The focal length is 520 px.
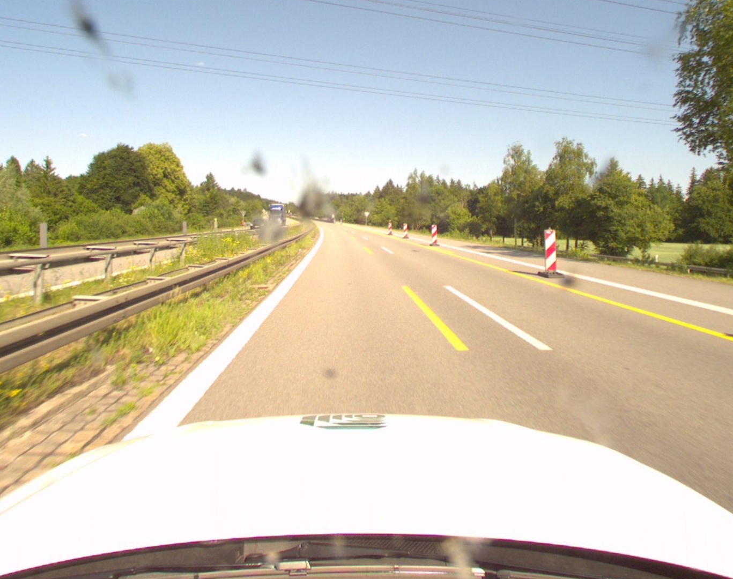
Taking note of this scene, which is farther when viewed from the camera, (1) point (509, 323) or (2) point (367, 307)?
(2) point (367, 307)

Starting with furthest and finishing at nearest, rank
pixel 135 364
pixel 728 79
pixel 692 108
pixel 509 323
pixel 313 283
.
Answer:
pixel 692 108 > pixel 728 79 > pixel 313 283 > pixel 509 323 > pixel 135 364

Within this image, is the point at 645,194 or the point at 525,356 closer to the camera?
the point at 525,356

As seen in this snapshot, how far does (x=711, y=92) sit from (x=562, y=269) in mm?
6470

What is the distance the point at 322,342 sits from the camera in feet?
22.1

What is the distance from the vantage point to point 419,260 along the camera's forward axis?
1953 centimetres

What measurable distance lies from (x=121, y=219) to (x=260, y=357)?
39475 mm

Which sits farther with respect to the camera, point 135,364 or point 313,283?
point 313,283

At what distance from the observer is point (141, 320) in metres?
6.30

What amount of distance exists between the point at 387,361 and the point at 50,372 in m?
3.27

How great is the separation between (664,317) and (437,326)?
11.4 feet

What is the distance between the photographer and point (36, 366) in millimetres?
4311

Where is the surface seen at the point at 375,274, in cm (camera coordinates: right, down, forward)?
(19, -46, 1496)

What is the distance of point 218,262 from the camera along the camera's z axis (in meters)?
11.4

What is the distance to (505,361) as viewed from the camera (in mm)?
5887

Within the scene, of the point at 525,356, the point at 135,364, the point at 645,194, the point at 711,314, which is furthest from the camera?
the point at 645,194

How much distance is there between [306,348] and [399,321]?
6.81ft

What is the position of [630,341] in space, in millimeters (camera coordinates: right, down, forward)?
(3199, 590, 6733)

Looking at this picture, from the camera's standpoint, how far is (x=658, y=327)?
753 centimetres

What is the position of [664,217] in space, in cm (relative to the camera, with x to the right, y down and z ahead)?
(3086, -765, 5571)

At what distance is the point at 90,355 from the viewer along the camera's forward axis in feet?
16.8

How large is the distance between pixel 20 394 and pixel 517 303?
7.96m

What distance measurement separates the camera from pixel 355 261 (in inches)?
783
